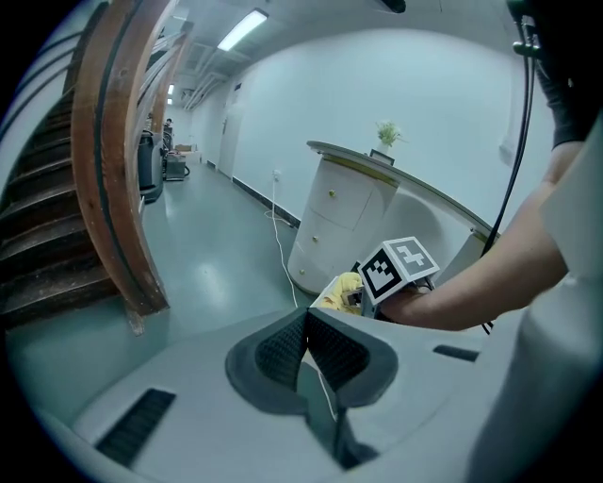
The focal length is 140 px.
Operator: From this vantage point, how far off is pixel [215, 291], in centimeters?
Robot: 64.5
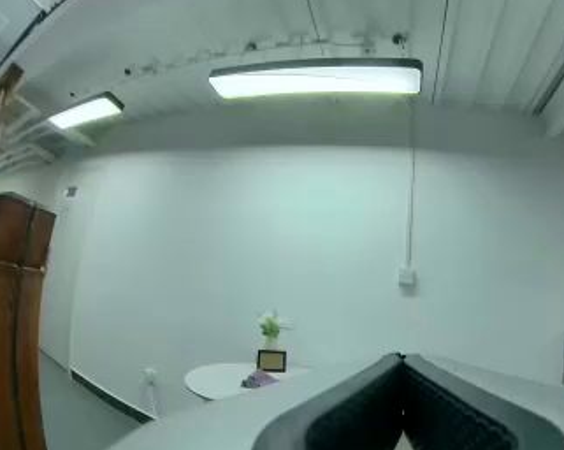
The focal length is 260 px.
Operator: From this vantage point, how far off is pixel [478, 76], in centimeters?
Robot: 121.4
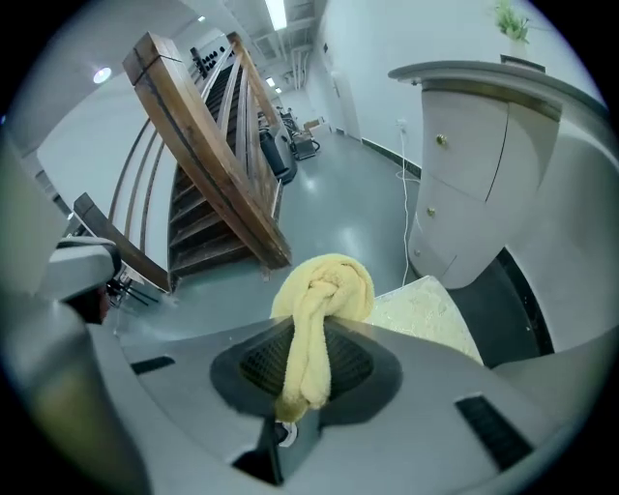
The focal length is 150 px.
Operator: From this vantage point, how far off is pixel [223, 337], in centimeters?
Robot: 6.3
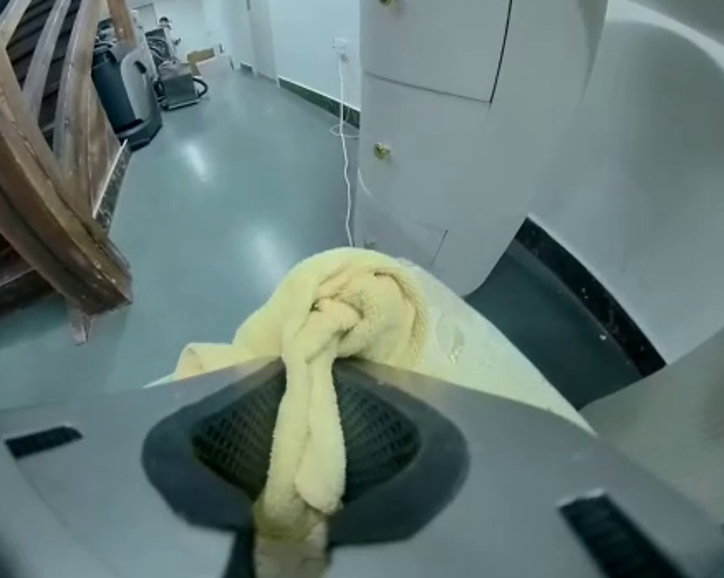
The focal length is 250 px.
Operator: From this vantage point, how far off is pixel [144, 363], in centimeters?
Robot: 46.0
